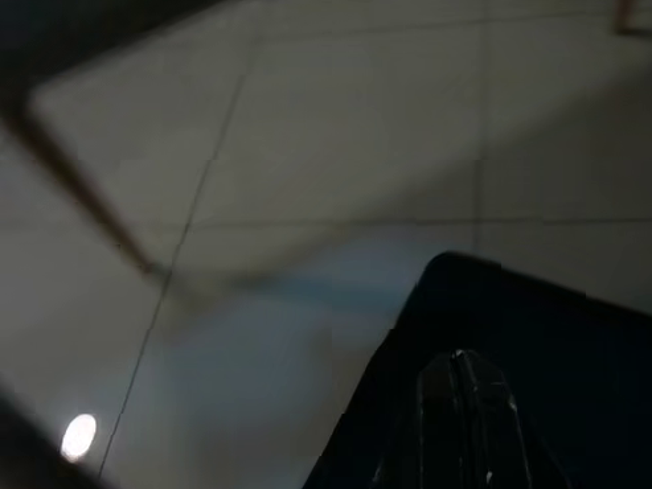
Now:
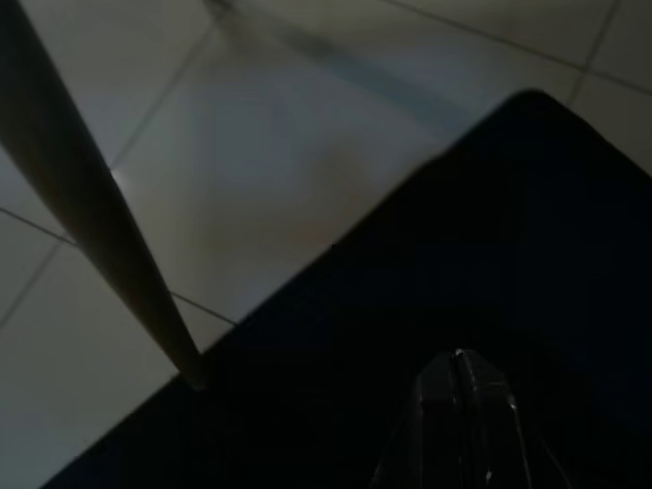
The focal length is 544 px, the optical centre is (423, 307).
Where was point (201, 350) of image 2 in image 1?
out of view
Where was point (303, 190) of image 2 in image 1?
[283, 407]
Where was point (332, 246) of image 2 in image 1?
[324, 448]
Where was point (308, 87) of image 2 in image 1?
[260, 316]
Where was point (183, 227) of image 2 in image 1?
[186, 480]
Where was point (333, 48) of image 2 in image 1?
[270, 276]
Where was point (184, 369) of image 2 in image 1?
out of view
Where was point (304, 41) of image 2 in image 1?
[244, 279]
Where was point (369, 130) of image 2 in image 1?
[323, 334]
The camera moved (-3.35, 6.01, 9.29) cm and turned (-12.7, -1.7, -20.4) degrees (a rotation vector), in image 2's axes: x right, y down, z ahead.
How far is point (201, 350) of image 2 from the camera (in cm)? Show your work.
In image 1: out of view, so can't triangulate
Depth ~ 74.8 cm
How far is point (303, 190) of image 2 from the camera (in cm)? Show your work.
In image 1: (283, 407)
Lens distortion: small
Corrected for the turn = (283, 407) rotated by (12.7, 1.7, 20.4) degrees = (296, 236)
Disparity in y = 236 - 190 = 46 px
Pixels from centre = 236 - 307 = -71 px
Depth = (focal length * move down - pixels from centre * move ahead) / disparity = (544 * 6.01 - (-71) * 9.29) / 46 = (3269.44 - (-659.59)) / 46 = 3929.03 / 46 = 85.4 cm
